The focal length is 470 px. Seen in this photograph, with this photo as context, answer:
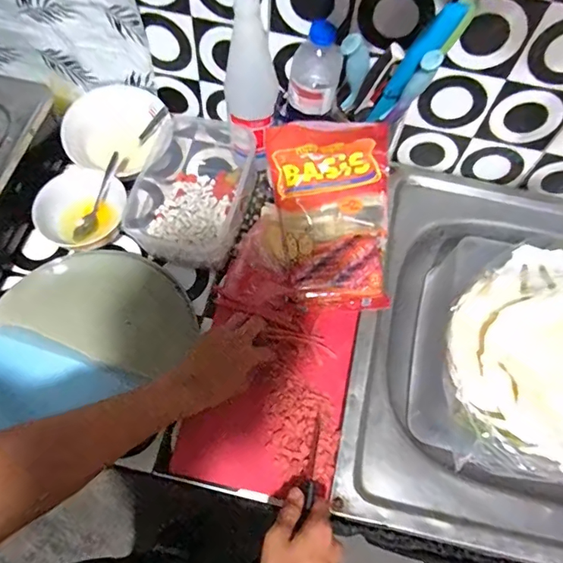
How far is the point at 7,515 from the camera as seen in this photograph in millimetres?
319

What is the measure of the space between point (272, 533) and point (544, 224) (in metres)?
0.563

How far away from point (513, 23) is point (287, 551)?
0.583 m

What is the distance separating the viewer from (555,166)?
2.183 feet

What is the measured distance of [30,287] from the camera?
1.946ft

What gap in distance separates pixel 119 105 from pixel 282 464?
0.554 metres

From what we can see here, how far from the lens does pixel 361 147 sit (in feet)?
1.928

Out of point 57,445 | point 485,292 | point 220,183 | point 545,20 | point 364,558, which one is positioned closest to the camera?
point 57,445

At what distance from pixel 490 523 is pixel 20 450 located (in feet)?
1.594

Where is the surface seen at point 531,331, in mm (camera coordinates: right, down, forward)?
(285, 58, 538)

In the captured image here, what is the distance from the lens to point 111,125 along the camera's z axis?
0.703 m

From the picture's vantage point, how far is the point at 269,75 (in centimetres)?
59.9

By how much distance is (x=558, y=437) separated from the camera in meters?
0.498

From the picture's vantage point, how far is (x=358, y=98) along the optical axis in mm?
547

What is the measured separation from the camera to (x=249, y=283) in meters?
0.626

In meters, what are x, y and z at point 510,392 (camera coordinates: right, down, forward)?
(0.250, 0.121, 0.514)

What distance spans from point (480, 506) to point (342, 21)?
0.577 m

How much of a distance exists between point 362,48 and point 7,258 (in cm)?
50.4

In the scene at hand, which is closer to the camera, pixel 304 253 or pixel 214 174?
pixel 304 253

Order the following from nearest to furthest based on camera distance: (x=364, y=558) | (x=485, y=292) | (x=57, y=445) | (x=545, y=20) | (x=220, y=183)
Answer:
(x=57, y=445), (x=545, y=20), (x=485, y=292), (x=220, y=183), (x=364, y=558)

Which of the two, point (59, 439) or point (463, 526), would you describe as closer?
point (59, 439)

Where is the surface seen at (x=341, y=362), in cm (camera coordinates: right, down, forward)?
(7.8, 10.4, 60.5)
